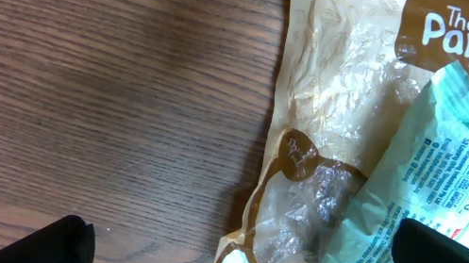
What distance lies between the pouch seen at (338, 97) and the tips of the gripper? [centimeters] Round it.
7 cm
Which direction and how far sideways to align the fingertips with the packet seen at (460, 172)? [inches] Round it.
3 in right
